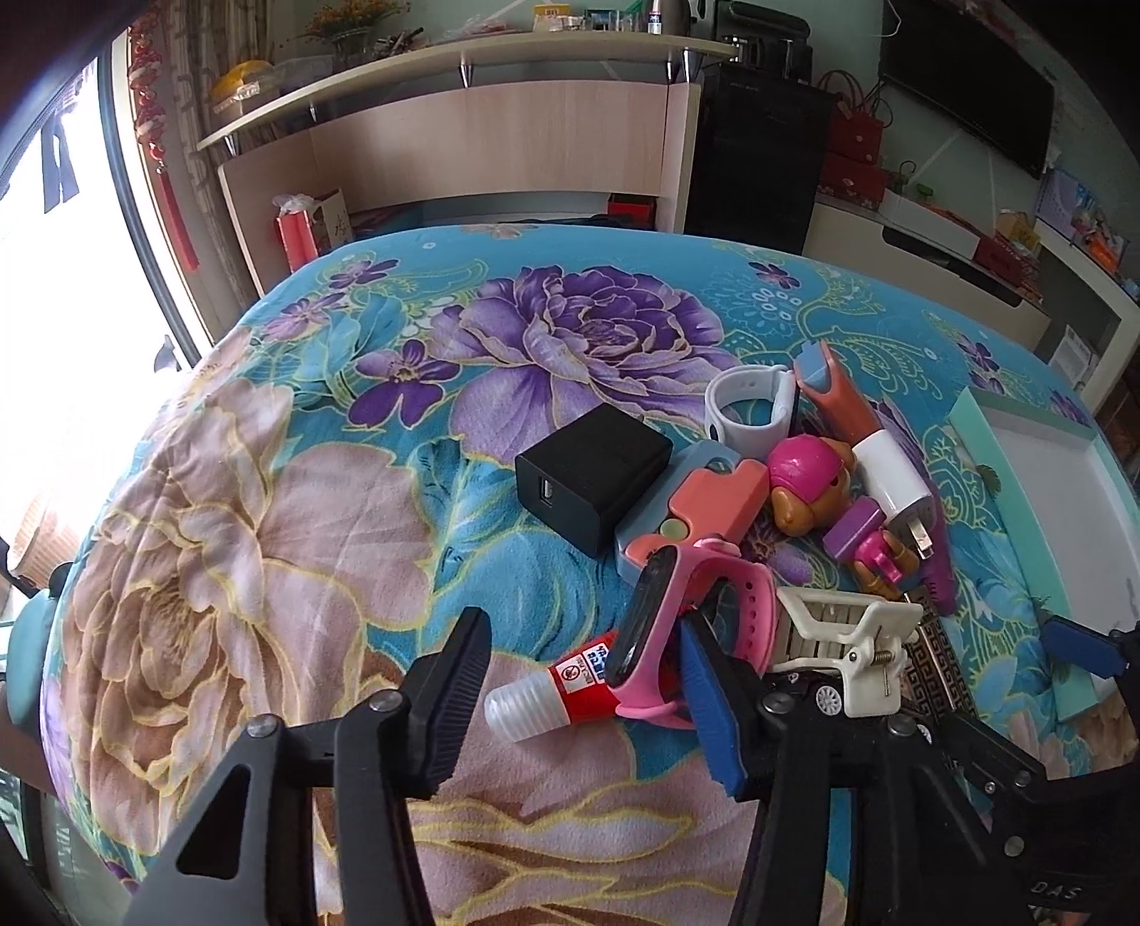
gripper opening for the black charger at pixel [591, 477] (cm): 4
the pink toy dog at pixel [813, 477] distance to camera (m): 0.15
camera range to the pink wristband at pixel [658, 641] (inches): 4
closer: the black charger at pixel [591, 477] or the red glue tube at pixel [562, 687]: red glue tube
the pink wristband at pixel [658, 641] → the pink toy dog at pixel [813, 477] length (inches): 4
